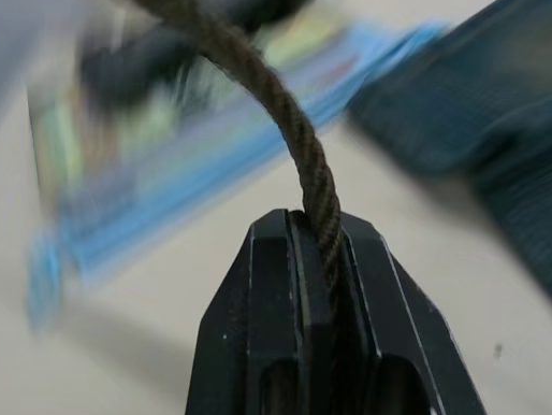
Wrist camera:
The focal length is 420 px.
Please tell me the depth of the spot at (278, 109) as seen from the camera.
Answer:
0.070 m
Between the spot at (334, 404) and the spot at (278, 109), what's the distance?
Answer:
0.048 m
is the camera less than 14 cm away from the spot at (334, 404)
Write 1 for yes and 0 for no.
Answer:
1
